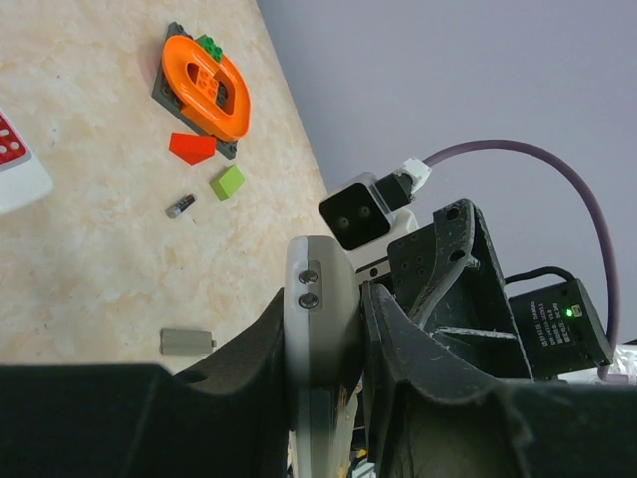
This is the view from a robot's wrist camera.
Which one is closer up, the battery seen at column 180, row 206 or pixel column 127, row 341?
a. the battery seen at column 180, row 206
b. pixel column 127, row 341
b
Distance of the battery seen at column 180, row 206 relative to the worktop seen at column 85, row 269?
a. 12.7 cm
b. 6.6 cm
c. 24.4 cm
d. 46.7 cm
a
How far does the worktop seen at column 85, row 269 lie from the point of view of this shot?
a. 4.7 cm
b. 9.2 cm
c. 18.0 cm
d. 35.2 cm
d
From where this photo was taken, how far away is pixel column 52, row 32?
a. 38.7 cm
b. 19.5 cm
a
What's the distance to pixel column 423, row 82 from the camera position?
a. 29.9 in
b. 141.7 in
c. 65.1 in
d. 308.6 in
a
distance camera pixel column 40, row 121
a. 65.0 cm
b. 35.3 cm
b
